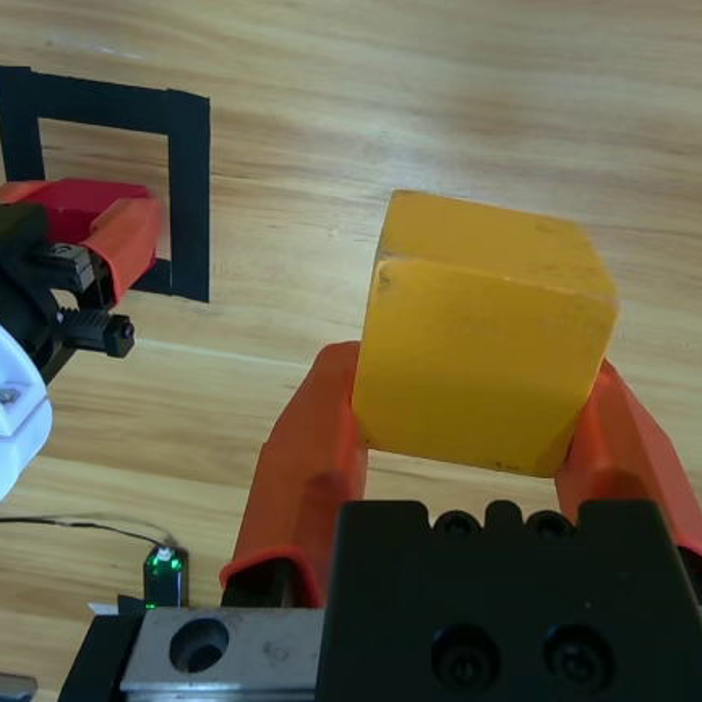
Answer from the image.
will need to grip the yellow cube, how wide is it -> 4.2cm.
